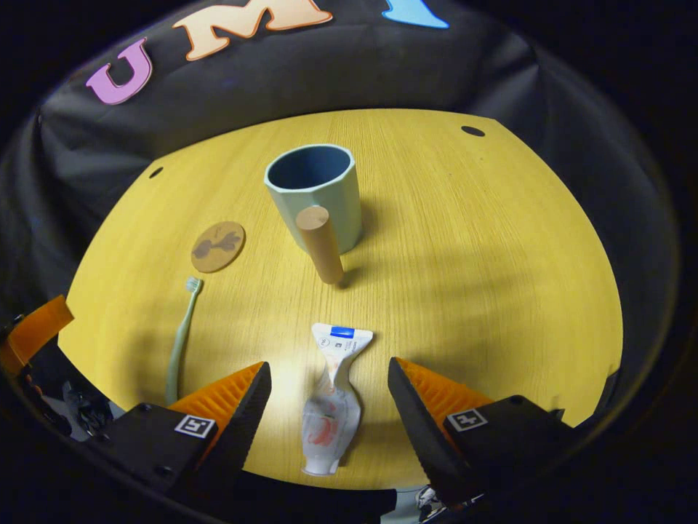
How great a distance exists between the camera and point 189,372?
0.576 ft

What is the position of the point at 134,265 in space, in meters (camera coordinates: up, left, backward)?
(-0.003, 0.359, -0.266)

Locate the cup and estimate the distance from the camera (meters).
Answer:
(314, 191), 0.156 meters

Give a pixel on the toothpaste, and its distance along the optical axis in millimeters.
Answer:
(329,405), 142 millimeters

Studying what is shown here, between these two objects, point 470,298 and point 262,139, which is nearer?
point 470,298

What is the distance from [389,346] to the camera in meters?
0.178

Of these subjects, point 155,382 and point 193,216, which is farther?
point 193,216

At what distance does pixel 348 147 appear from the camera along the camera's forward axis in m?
0.349

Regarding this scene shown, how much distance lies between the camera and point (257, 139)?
0.430 metres

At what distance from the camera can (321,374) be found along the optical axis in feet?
0.557

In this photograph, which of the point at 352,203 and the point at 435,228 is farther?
the point at 435,228

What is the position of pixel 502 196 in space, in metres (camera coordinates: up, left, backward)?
(0.100, -0.209, -0.252)

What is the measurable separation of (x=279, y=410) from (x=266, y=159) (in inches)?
16.70

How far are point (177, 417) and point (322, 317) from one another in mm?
153

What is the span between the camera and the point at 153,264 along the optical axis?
261 mm

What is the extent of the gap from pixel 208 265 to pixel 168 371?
0.154m

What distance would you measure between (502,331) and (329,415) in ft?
0.542

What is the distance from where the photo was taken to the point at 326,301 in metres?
0.207

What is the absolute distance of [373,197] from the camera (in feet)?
0.893
